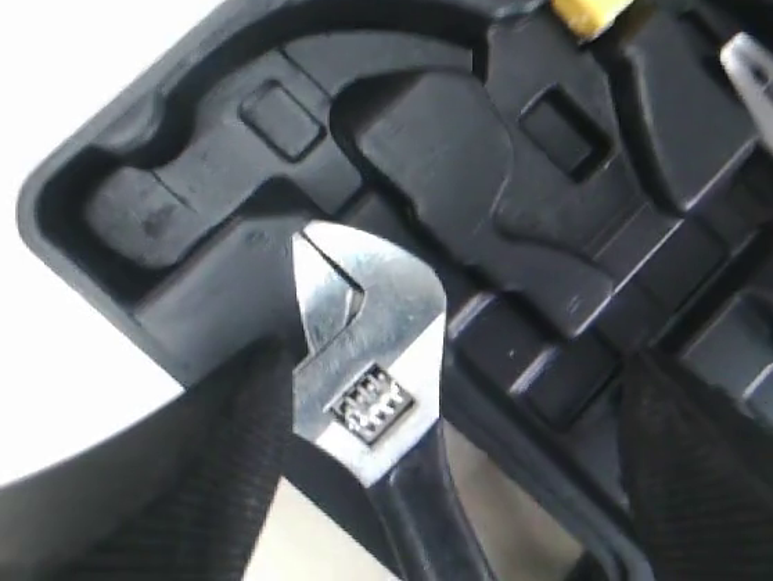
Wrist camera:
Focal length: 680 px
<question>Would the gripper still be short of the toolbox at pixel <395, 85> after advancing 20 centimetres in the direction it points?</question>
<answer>no</answer>
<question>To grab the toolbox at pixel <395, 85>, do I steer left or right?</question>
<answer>left</answer>
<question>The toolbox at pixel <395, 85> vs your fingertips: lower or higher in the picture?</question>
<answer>higher</answer>
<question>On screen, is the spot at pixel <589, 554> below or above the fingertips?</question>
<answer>below</answer>
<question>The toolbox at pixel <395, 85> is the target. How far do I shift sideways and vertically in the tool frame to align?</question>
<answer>1.3 centimetres to the left, 4.3 centimetres up</answer>
